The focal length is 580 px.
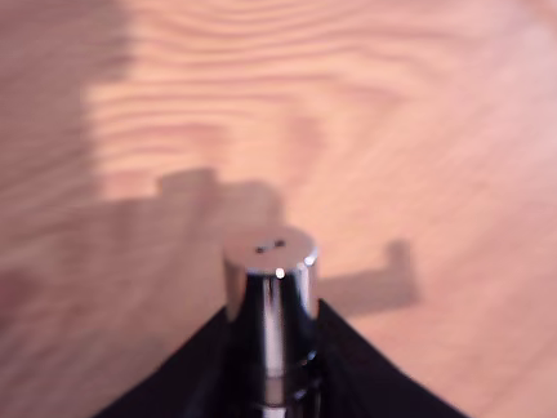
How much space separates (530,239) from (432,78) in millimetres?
63

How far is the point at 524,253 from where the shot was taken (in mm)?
197

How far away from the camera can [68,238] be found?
0.152 m

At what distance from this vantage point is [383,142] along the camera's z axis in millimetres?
184

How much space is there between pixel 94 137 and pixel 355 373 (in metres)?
0.097

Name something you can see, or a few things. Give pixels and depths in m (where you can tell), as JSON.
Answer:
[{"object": "table", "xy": [413, 69], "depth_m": 0.189}, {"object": "laser pointer", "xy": [271, 285]}]

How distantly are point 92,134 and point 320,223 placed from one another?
70 millimetres

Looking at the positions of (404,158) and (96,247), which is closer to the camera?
(96,247)

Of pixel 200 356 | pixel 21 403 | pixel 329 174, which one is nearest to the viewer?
pixel 200 356

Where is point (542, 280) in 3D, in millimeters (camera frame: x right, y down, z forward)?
(87, 24, 198)

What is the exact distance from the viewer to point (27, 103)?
0.495 feet

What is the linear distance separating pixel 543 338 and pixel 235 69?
132 mm

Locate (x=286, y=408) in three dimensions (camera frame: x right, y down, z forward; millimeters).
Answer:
(1, 36, 105)

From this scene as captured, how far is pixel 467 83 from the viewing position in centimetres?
19.5

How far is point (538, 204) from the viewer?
0.657 feet

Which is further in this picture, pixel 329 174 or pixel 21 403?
pixel 329 174

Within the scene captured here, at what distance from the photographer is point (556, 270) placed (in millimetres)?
200

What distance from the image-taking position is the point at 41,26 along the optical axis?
15.3cm
